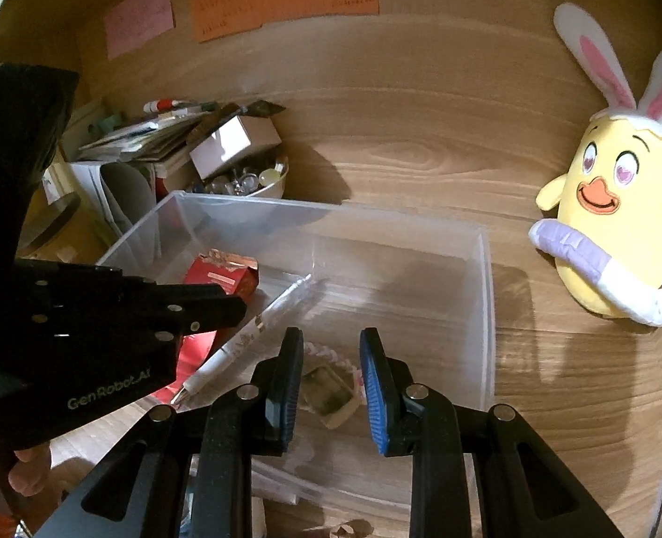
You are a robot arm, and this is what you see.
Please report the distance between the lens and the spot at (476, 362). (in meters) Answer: 0.113 meters
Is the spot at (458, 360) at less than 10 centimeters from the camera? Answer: no
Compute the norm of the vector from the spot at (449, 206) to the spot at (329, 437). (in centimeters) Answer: 26.6 centimeters
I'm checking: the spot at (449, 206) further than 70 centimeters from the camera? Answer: no
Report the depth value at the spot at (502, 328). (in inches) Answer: 7.5 inches
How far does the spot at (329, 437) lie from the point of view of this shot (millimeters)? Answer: 150 millimeters
